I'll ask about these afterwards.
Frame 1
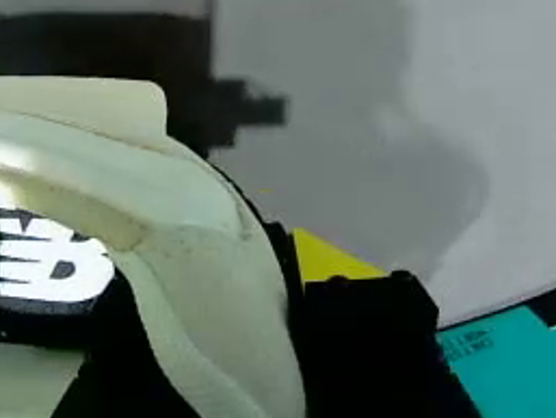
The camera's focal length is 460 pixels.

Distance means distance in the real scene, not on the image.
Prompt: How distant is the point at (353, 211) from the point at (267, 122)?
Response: Looks like 3.2 inches.

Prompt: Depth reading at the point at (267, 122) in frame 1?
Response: The depth is 10.0 inches.

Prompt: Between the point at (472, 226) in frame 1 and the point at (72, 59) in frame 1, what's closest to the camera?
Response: The nearer one is the point at (72, 59) in frame 1.

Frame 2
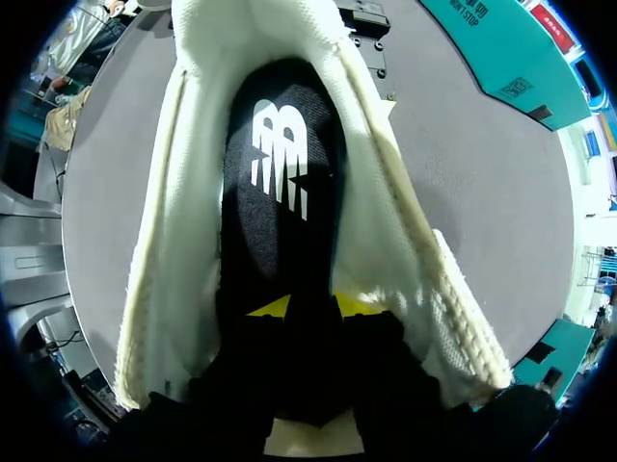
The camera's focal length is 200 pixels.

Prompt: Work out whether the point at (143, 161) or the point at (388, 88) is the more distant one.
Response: The farther one is the point at (143, 161).

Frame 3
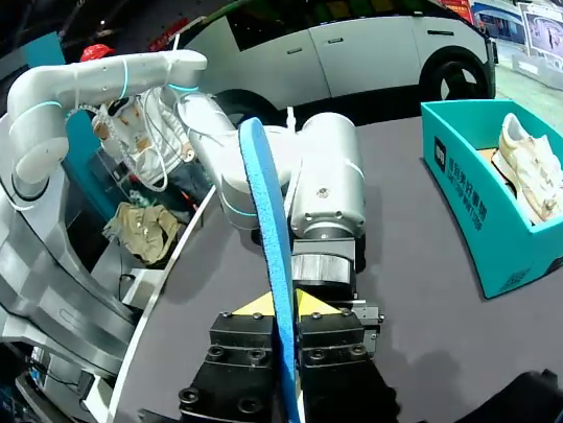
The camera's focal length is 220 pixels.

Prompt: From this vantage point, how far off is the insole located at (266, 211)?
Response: The camera is 3.5 inches from the insole located at (266, 211).

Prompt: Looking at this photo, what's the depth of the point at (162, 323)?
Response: 14.6 inches, roughly.

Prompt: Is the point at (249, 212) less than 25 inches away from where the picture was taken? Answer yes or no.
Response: yes

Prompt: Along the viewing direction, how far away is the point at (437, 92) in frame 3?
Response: 68.2 inches, roughly.

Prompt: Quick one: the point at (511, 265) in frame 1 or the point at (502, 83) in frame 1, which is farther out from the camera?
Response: The point at (511, 265) in frame 1 sits farther back.

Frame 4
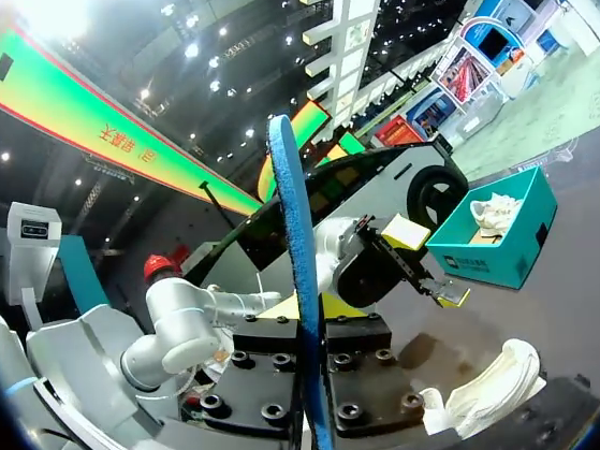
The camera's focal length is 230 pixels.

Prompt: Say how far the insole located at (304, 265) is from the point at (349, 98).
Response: Straight line: 329.1 inches.

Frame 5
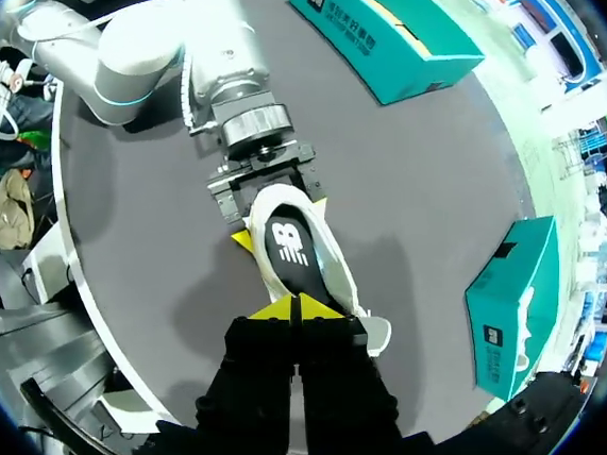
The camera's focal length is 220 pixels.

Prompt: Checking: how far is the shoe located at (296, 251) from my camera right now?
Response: I'd say 10.7 inches.

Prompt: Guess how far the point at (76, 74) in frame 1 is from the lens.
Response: 8.8 inches from the camera.

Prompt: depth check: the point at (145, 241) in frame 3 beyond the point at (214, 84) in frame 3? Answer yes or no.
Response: no

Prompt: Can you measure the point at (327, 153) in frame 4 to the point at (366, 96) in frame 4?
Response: It's about 109.5 inches.

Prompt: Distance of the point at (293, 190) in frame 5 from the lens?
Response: It's about 8.0 inches away.

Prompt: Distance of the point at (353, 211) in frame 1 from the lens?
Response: Roughly 11.3 inches.

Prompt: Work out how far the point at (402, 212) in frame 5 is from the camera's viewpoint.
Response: Looks like 13.4 inches.

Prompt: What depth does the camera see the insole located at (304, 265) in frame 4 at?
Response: Looks like 3.5 inches.

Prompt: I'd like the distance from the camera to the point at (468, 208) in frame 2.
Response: 5.3 inches.

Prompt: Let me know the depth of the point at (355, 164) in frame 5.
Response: I'd say 13.1 inches.

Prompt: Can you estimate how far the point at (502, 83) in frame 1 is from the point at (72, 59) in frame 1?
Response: That's roughly 10.5 inches.

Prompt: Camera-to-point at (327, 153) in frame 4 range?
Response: It's roughly 262.9 inches from the lens.

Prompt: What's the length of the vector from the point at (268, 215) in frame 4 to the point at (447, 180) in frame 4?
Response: About 96.4 inches apart.

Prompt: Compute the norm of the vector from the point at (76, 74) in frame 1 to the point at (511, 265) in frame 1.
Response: About 13.5 inches apart.

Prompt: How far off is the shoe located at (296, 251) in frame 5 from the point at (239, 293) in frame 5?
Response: About 4.1 inches apart.

